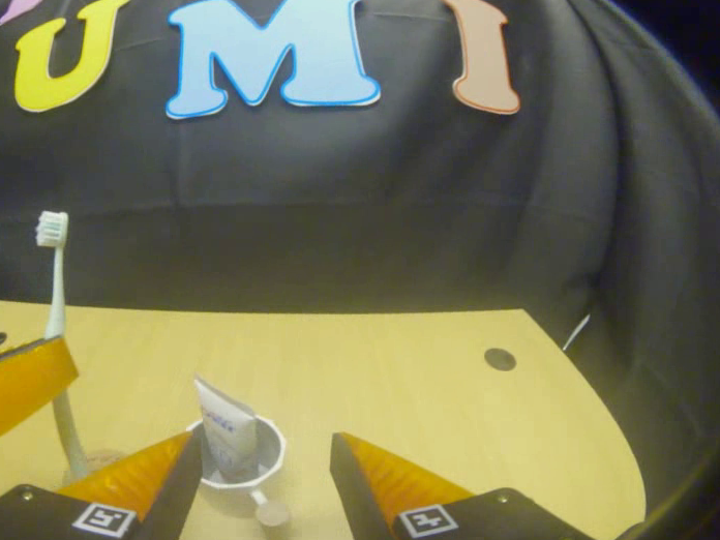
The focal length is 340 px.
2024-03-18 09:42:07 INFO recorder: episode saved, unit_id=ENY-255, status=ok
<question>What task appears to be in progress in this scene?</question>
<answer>Placing toothbrushing items in a cup</answer>
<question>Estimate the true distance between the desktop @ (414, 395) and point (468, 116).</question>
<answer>49.0 centimeters</answer>
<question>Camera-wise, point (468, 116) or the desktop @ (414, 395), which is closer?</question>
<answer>The desktop @ (414, 395)</answer>
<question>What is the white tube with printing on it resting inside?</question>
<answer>A cup</answer>
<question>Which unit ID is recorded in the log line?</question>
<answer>ENY-255</answer>
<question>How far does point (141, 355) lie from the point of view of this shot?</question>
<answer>36.7 centimeters</answer>
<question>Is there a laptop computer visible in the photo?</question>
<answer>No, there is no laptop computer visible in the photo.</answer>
